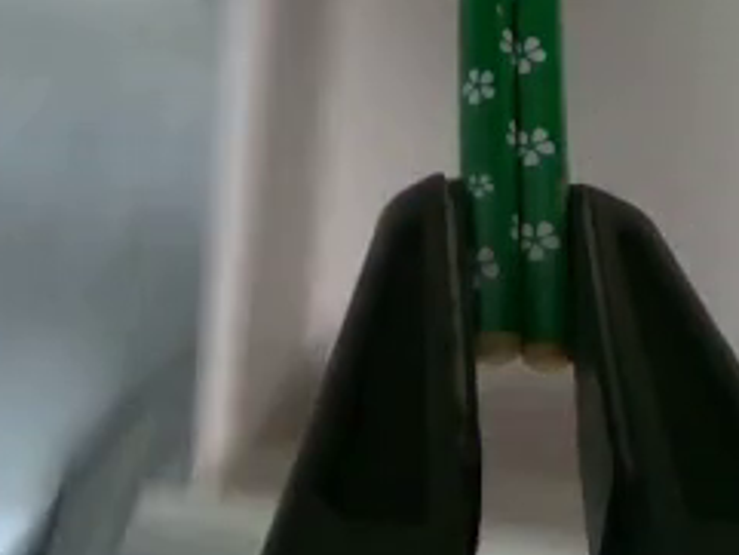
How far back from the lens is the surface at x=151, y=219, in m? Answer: 1.089
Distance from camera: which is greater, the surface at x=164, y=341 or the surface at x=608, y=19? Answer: surface at x=164, y=341
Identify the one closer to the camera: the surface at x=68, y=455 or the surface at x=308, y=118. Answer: surface at x=308, y=118
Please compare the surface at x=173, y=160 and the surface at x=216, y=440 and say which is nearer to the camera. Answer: surface at x=216, y=440
